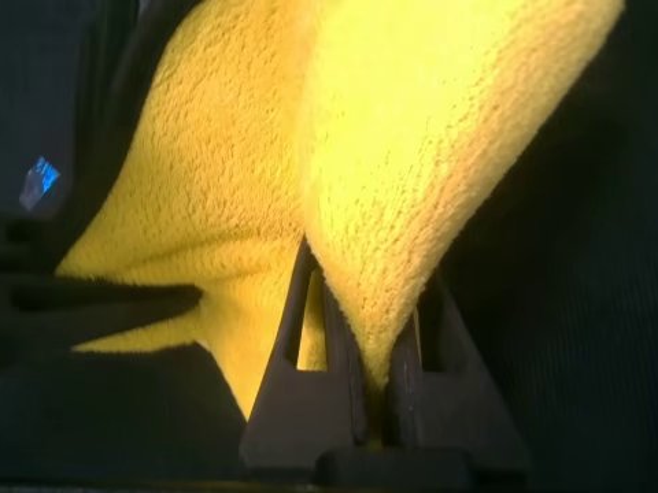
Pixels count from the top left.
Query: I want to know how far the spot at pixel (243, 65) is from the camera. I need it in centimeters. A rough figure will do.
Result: 12 centimeters.
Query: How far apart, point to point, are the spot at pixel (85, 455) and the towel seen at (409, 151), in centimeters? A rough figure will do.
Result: 19 centimeters.
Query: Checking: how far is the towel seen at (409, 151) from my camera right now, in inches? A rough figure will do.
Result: 4 inches.
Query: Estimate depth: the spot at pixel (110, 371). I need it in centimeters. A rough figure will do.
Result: 19 centimeters.
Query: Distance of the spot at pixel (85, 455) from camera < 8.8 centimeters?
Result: No.
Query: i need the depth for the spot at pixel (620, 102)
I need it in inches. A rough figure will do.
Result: 5 inches.
